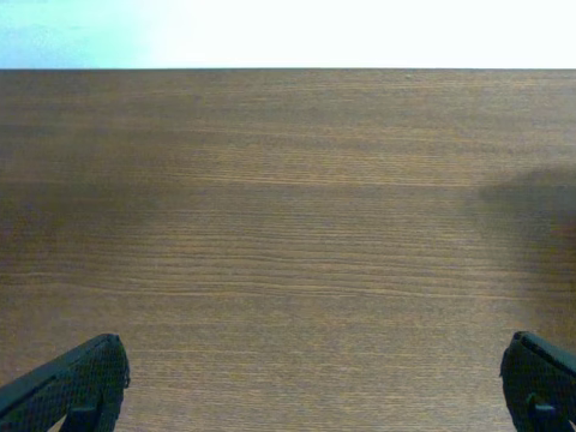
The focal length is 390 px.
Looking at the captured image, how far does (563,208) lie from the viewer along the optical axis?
1.077 ft

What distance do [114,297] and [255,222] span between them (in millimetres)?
132

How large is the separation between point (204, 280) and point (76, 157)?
0.644 ft

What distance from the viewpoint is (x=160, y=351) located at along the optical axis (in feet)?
1.03

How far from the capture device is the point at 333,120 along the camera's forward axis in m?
0.40

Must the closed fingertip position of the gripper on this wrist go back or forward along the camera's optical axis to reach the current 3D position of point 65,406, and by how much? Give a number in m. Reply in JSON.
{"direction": "back", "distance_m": 0.018}

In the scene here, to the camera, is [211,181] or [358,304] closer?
[358,304]

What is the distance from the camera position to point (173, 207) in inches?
14.66

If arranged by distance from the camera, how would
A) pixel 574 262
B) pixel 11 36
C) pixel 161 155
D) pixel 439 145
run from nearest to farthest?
pixel 574 262
pixel 439 145
pixel 161 155
pixel 11 36

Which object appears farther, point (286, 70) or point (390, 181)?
point (286, 70)

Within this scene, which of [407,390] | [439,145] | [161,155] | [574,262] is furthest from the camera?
[161,155]

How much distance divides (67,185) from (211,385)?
9.53 inches

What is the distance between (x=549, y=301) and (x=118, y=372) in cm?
32.1

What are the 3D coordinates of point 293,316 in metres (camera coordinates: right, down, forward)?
(0.005, 0.080, 0.314)

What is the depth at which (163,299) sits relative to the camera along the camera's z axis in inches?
13.10

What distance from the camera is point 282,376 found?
11.61 inches

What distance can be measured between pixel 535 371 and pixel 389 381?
0.744 feet

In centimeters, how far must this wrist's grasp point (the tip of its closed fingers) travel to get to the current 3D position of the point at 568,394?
5.2

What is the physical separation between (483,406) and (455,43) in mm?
343

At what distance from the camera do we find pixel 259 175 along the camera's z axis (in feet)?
1.24

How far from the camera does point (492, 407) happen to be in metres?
0.27

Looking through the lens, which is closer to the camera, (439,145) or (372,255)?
(372,255)

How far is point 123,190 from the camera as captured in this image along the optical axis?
38.7cm

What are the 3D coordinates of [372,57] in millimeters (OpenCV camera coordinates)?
(92, -173, 416)

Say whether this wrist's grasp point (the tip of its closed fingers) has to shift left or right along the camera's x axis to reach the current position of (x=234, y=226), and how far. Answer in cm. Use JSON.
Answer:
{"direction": "left", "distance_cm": 5.5}

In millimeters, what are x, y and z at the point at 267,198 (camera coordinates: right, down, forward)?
(-19, -16, 366)

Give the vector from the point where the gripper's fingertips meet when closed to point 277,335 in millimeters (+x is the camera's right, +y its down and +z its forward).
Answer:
(-15, 60, 214)
